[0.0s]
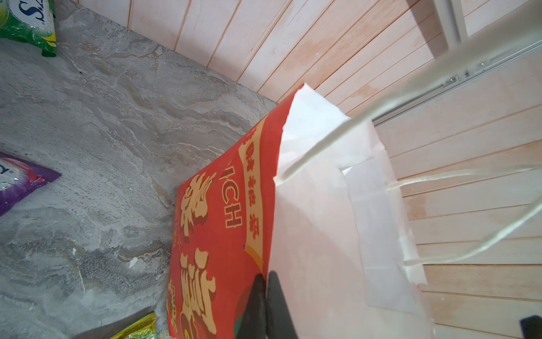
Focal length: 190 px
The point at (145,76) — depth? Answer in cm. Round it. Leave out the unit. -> 34
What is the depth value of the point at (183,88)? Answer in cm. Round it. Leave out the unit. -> 38
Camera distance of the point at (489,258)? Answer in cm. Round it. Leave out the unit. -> 46
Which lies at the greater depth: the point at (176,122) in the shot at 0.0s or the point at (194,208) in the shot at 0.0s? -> point at (176,122) in the shot at 0.0s
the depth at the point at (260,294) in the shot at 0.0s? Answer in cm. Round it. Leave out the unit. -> 8
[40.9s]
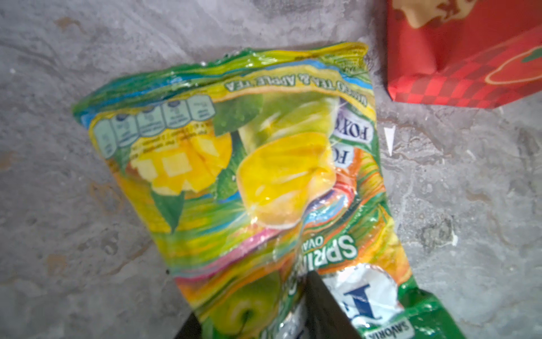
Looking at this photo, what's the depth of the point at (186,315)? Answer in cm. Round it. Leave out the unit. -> 10
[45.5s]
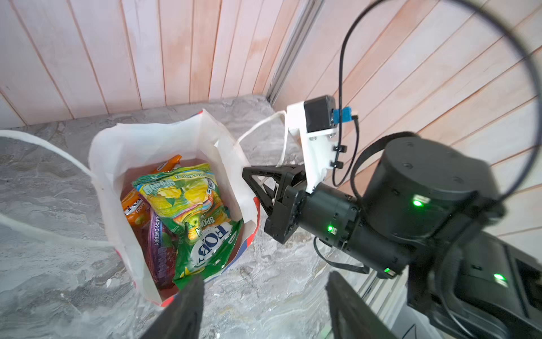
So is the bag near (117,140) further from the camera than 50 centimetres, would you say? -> nope
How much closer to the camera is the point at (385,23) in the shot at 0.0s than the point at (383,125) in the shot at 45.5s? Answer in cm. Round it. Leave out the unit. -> 15
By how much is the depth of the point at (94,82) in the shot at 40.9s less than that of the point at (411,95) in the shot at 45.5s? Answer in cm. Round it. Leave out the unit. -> 40
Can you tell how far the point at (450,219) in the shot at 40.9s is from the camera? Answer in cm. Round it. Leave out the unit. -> 15
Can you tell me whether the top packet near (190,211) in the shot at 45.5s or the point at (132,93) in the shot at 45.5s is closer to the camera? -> top packet near (190,211) in the shot at 45.5s
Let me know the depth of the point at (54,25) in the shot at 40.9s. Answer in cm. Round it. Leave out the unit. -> 8
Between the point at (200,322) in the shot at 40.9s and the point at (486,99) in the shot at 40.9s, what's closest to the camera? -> point at (200,322) in the shot at 40.9s
